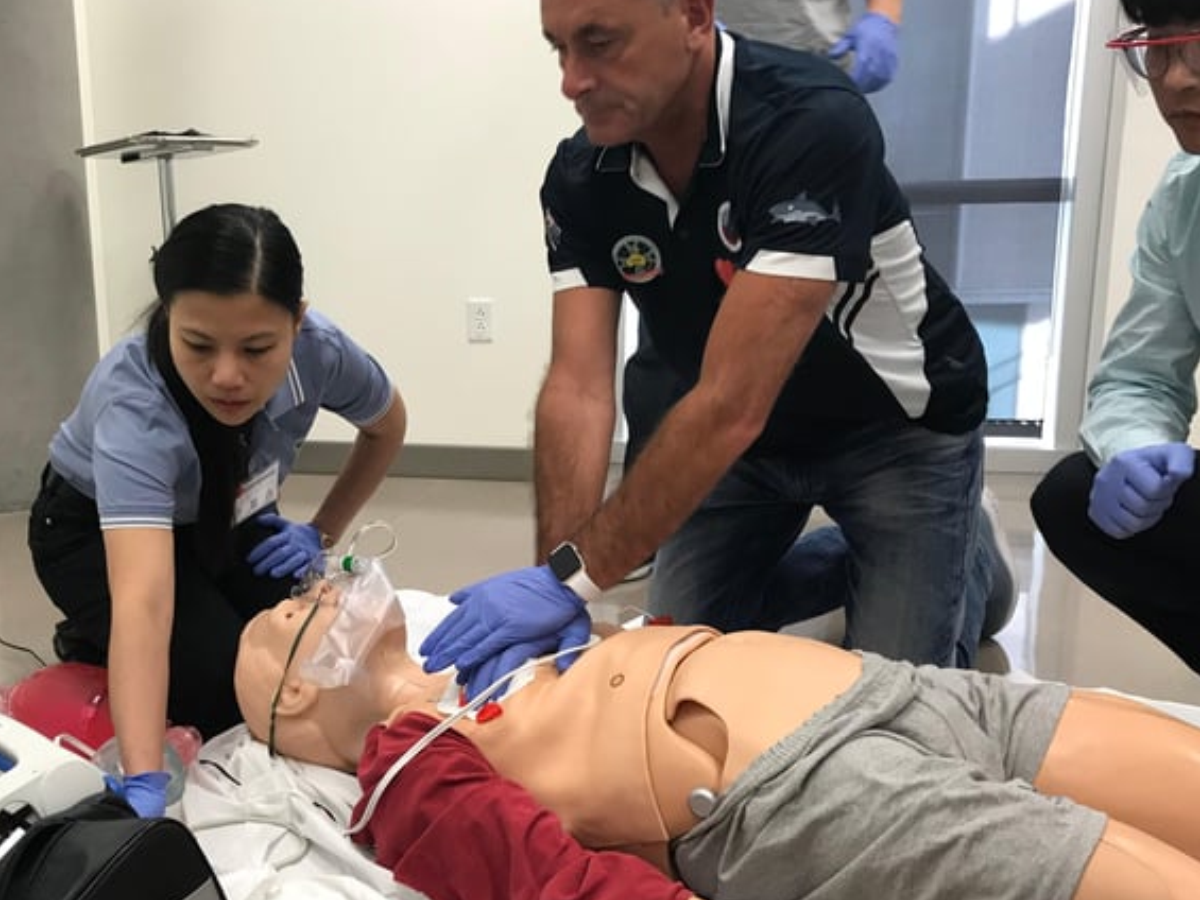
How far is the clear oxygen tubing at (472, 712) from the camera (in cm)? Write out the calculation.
Endpoints: (348, 836), (593, 639)
True size ≈ 34.1 cm
Size in pixels = √((593 − 348)² + (836 − 639)²) = 314 px
Focal length ≈ 1260 px
Distance from the camera = focal length × true size ÷ size in pixels = 1260 × 34.1 ÷ 314 = 136.8 cm
